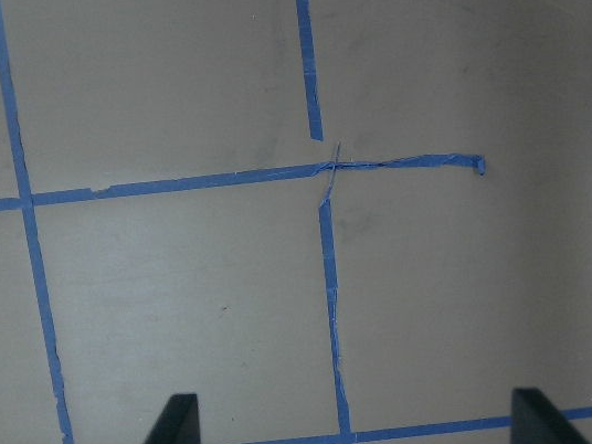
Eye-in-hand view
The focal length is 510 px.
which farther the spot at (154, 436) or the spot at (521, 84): the spot at (521, 84)
